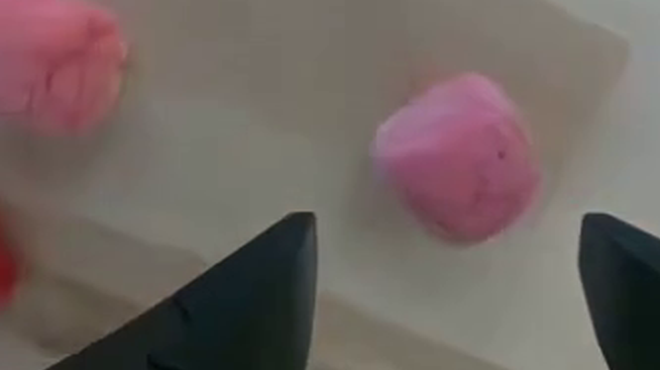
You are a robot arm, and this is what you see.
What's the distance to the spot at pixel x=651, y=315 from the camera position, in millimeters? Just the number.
81
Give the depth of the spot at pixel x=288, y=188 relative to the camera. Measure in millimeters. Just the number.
134
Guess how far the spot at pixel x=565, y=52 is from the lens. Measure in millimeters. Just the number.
127
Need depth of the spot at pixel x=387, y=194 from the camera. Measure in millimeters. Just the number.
135
